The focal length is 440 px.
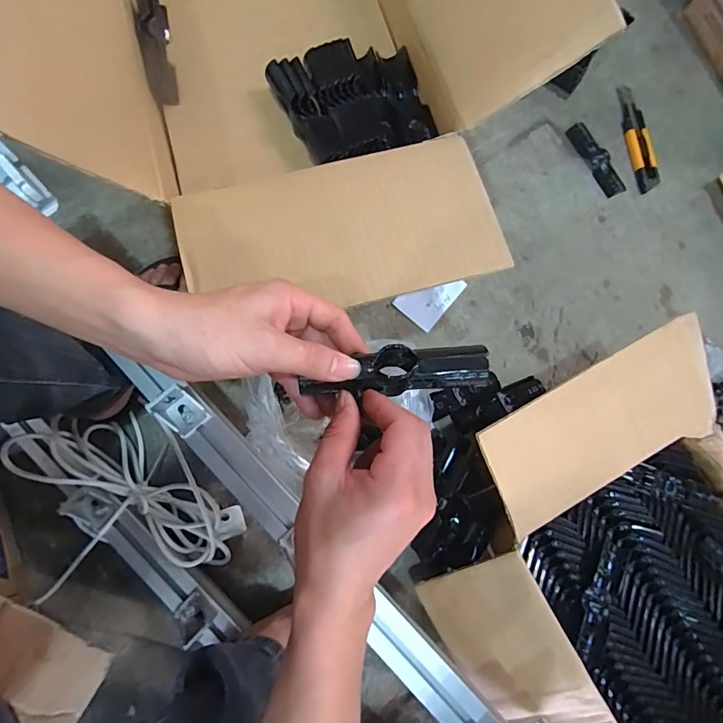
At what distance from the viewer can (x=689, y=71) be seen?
750 mm

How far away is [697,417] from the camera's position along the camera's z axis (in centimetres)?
48.3

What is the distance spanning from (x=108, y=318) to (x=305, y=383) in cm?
12.2

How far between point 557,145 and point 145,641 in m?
0.932

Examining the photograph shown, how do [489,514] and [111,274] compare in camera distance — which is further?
[489,514]

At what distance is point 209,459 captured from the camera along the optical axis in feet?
1.485

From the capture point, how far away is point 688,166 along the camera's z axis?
2.314ft

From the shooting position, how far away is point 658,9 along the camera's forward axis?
77.3cm

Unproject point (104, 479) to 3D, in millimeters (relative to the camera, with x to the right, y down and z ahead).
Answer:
(-314, 144, 535)

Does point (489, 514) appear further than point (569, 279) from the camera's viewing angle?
No

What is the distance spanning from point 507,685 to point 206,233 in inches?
21.29

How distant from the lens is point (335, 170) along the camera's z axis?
1.252ft

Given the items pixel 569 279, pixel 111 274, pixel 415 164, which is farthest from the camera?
pixel 569 279

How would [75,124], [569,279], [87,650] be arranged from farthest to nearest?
[569,279]
[75,124]
[87,650]

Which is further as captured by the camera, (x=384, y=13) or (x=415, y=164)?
(x=384, y=13)

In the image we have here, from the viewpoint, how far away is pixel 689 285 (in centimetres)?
66.6

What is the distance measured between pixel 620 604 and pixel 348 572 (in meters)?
0.425

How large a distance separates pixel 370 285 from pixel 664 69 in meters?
0.786

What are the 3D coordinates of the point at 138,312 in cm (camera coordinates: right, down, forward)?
(-12.5, -2.7, 24.4)

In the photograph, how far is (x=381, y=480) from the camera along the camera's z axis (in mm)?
239

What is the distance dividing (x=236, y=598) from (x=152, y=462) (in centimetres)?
20.5

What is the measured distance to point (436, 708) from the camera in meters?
0.419

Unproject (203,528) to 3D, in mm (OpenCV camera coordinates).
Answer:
(-189, 199, 523)
